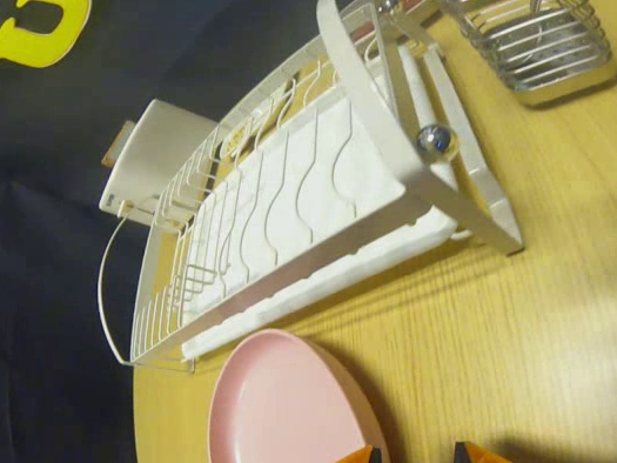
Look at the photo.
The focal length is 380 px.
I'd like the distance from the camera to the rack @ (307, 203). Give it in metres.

0.342 m.

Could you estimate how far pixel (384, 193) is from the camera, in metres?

Close to 0.264 m.

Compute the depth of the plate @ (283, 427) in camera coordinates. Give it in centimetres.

Maybe 24.8 cm.

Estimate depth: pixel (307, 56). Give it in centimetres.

Close to 32.4 cm.

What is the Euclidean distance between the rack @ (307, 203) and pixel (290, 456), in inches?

My estimate is 9.3 in.

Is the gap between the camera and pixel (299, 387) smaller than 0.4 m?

yes

